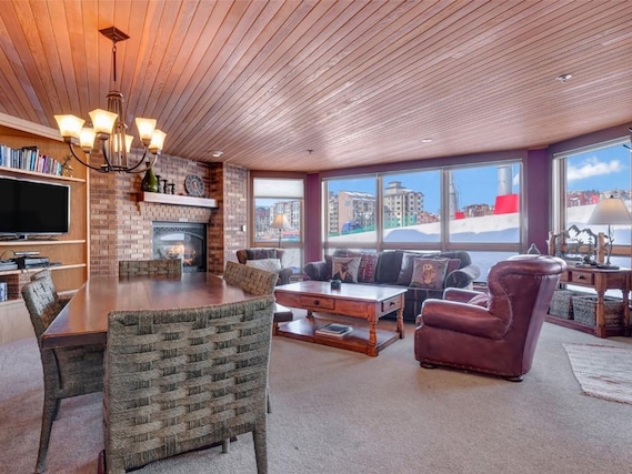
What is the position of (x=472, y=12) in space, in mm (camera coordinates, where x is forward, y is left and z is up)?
(2114, -877, 1259)

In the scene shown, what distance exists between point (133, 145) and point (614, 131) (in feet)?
19.9

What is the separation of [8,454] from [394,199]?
6.03 meters

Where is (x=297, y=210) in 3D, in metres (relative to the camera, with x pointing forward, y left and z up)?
(7.34, 0.38, 0.53)

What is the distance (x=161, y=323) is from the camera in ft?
3.68

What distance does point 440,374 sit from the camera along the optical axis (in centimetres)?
291

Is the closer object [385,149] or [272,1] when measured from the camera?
[272,1]

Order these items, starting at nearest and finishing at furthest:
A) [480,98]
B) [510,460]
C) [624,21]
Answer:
[510,460] → [624,21] → [480,98]

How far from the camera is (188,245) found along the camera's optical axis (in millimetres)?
6271

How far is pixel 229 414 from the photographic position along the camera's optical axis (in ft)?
4.32

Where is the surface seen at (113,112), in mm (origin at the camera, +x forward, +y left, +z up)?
(2494, 1378, 847)

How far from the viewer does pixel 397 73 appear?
2.92m

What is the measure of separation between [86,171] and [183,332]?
14.6 ft

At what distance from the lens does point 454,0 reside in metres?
2.00

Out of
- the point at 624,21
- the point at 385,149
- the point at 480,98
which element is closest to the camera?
the point at 624,21

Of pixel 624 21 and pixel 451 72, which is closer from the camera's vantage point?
pixel 624 21

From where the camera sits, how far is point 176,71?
9.16 feet

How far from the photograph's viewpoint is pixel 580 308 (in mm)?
4244

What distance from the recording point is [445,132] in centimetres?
467

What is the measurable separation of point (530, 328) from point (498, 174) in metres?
3.80

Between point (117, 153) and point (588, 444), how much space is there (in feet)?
11.4

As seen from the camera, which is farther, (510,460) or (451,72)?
(451,72)

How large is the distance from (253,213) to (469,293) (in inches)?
174
